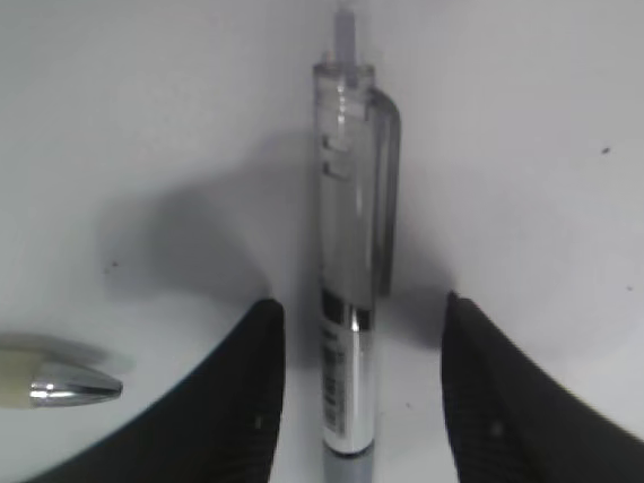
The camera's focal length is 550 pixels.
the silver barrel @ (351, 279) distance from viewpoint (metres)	0.108
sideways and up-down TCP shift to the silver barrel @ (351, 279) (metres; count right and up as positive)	(-0.003, 0.018)
